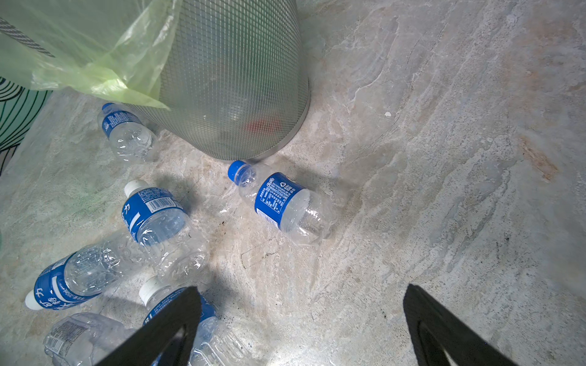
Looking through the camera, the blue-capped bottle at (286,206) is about 0.223 m away.
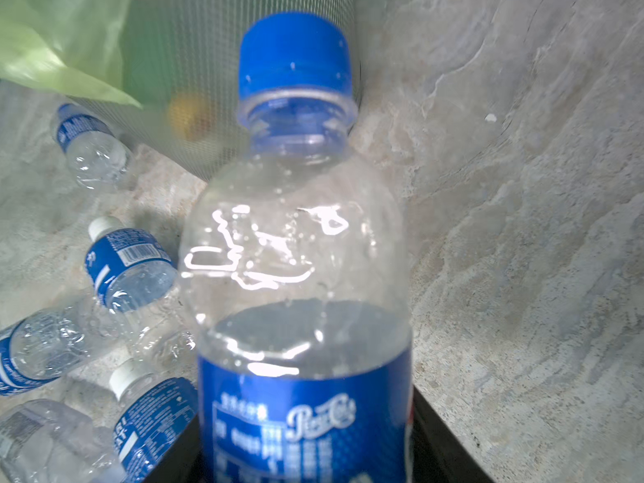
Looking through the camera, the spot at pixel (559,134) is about 0.229 m away.
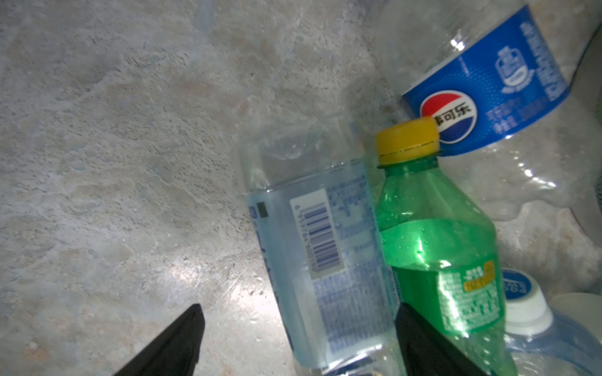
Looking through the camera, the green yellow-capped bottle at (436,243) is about 0.096 m away.
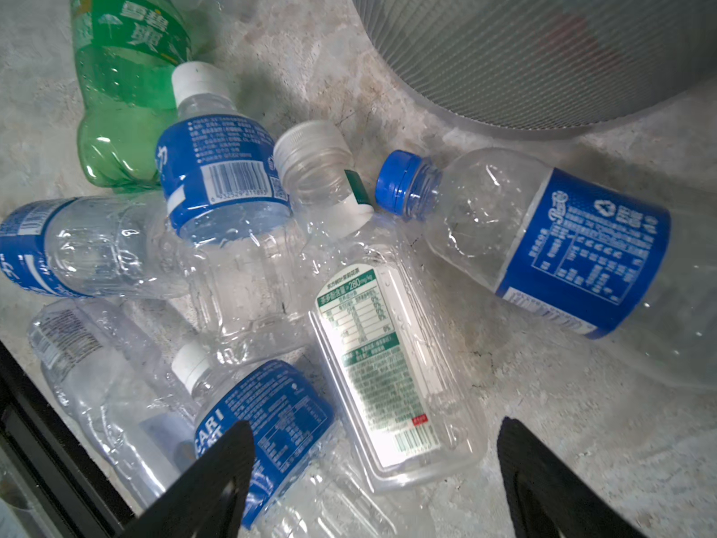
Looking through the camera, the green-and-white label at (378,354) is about 0.124 m away.
